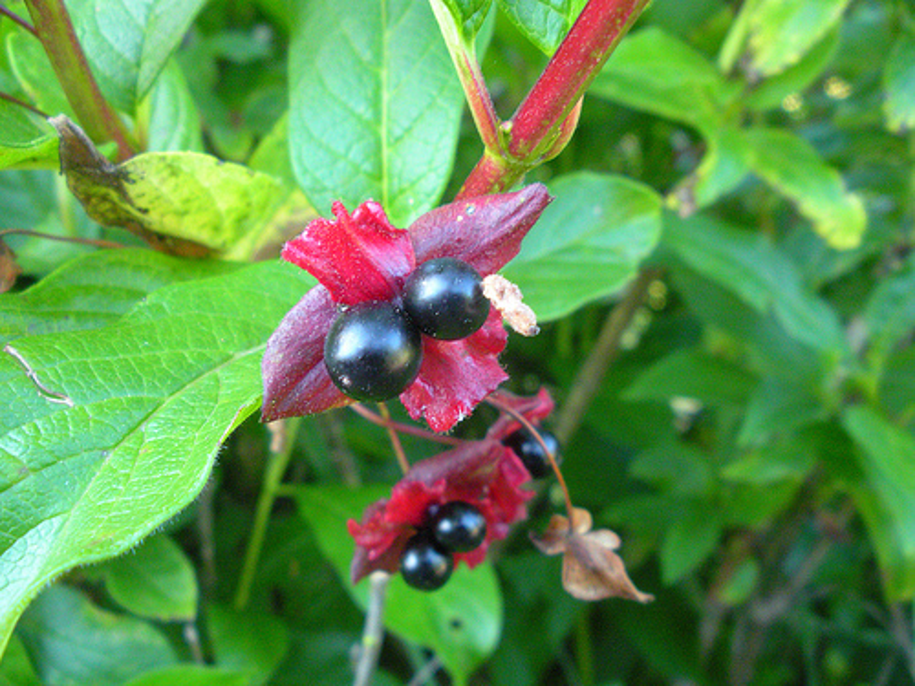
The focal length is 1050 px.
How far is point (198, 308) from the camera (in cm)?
10.3
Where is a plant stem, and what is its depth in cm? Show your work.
Pixel: (266, 502)
Edge pixels: (238, 608), (288, 419)
Apparent span = sqrt((288 - 238)**2 + (608 - 419)**2) = 196 px
Physical span ~ 3.0 cm
Depth = focal length * physical span / apparent span = 1050 * 3.0 / 196 = 16.1 cm
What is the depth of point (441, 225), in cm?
9.7
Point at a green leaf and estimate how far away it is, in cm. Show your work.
Pixel: (172, 194)
Edge pixels: (63, 165), (269, 218)
Apparent span = sqrt((269 - 63)**2 + (218 - 165)**2) = 213 px
Physical span ~ 2.3 cm
Depth = focal length * physical span / apparent span = 1050 * 2.3 / 213 = 11.3 cm
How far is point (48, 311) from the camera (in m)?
0.108
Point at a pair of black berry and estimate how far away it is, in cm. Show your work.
Pixel: (399, 328)
Edge pixels: (332, 379), (478, 275)
Apparent span = sqrt((478 - 332)**2 + (379 - 275)**2) = 179 px
Physical span ~ 1.6 cm
Depth = focal length * physical span / apparent span = 1050 * 1.6 / 179 = 9.4 cm
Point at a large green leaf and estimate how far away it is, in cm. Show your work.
Pixel: (756, 277)
Edge pixels: (667, 216), (846, 343)
Apparent span = sqrt((846 - 667)**2 + (343 - 216)**2) = 219 px
Physical span ~ 4.0 cm
Depth = focal length * physical span / apparent span = 1050 * 4.0 / 219 = 19.2 cm
